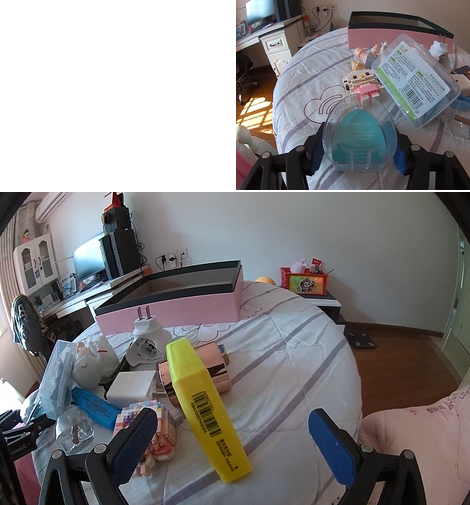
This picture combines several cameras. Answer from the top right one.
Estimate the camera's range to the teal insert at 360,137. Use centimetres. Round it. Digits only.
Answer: 9
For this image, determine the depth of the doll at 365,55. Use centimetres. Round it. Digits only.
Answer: 17
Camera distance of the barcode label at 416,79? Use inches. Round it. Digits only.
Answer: 4
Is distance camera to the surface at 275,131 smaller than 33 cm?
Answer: yep
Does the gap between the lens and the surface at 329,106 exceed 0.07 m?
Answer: yep
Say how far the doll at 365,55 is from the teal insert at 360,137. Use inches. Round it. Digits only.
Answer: 5
